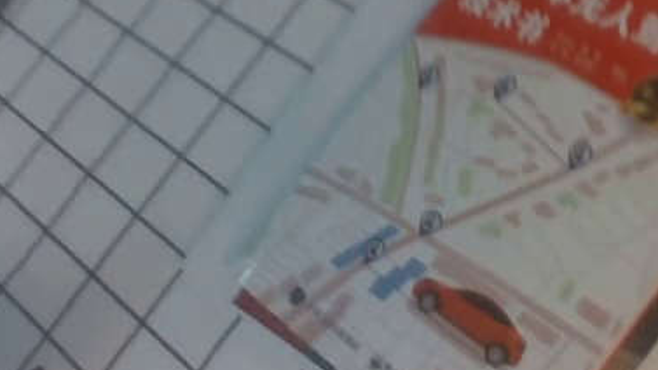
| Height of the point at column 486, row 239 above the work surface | 2.0 centimetres. |
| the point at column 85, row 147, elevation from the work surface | 0.0 centimetres. |
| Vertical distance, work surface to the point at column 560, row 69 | 2.0 centimetres. |
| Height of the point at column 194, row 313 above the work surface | 0.0 centimetres. |
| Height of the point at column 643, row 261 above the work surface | 1.8 centimetres. |
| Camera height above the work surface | 41.7 centimetres. |
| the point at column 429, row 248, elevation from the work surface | 2.0 centimetres. |
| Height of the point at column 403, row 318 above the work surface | 1.9 centimetres. |
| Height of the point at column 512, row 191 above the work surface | 2.0 centimetres. |
